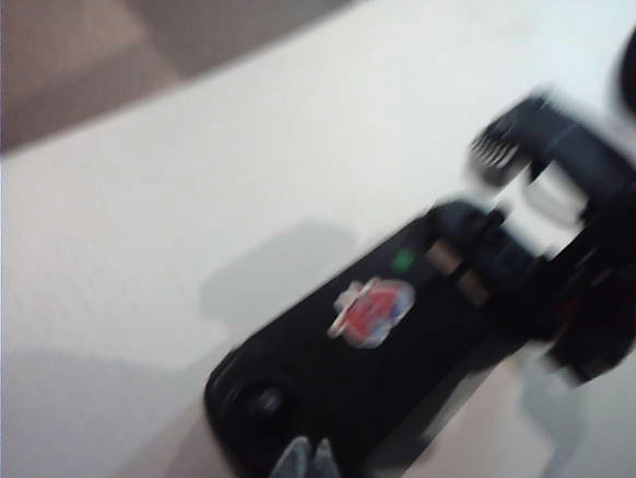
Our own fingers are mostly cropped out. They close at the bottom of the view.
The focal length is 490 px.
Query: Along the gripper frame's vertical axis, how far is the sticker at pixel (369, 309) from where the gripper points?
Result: down 7.1 cm
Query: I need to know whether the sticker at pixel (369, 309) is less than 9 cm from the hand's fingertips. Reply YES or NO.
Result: NO
